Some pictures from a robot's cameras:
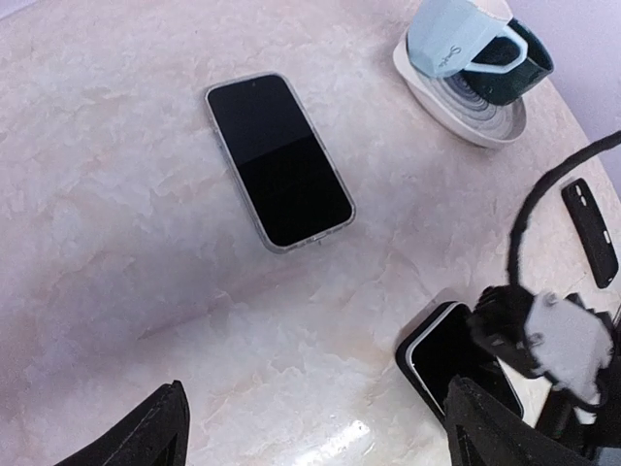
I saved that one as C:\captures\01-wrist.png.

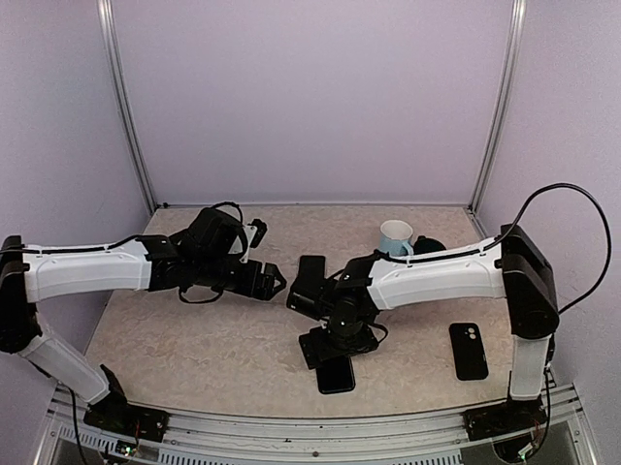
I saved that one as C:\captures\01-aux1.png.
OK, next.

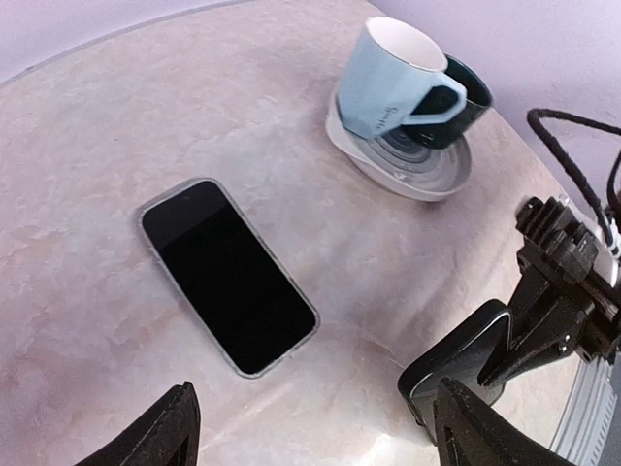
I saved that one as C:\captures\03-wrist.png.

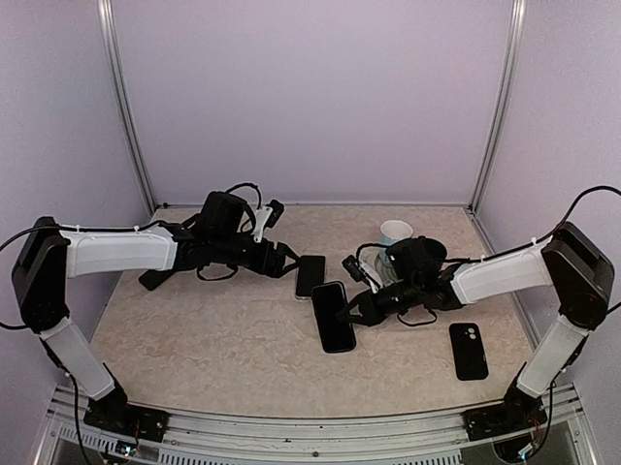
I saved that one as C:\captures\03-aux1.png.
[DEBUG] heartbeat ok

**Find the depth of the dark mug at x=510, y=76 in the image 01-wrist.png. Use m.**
0.300 meters.

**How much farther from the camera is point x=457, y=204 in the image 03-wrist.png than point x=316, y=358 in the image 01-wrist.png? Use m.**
0.141 meters.

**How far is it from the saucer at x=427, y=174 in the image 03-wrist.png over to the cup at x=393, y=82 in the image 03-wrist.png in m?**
0.127 meters.

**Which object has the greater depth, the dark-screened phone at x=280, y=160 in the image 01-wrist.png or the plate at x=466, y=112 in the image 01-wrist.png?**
The plate.

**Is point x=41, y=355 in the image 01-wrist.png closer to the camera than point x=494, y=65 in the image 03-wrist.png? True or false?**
True.

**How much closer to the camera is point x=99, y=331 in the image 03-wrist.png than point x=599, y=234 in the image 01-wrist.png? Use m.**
0.167 meters.

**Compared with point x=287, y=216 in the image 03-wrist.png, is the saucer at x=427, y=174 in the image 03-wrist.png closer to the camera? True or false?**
False.

